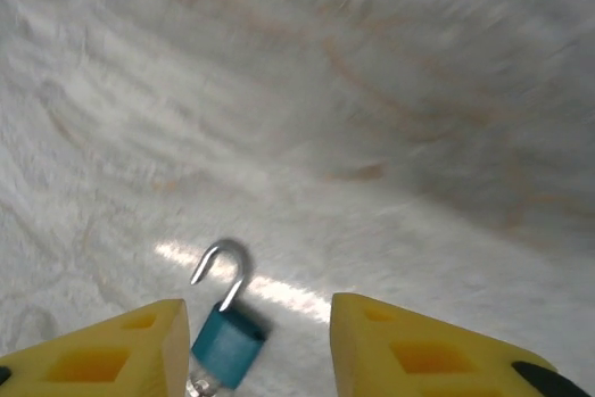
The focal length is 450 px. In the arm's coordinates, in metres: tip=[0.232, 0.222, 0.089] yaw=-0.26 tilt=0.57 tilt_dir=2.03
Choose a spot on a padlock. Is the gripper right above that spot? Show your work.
Padlock: pixel (228, 345)
Going straight down, the gripper lands at: (338, 240)
Error right in the picture ~ -0.042 m
Error up in the picture ~ -0.042 m
Picture right, in the arm's axes = (cos(yaw), sin(yaw)) = (cos(-0.26), sin(-0.26)) = (0.966, -0.257)
Picture up, in the arm's axes = (-sin(yaw), cos(yaw)) = (0.257, 0.966)
Move = error right * picture right + error up * picture up = -0.042 * (0.966, -0.257) + (-0.042) * (0.257, 0.966) = (-0.051, -0.030) m
Target = tip + move = (0.232, 0.222) + (-0.051, -0.030) = (0.181, 0.192) m
Length of the move = sqrt((-0.051)**2 + (-0.030)**2) = 0.059 m
Lined up (within 0.02 m)? 0.059 >= 0.02, so no
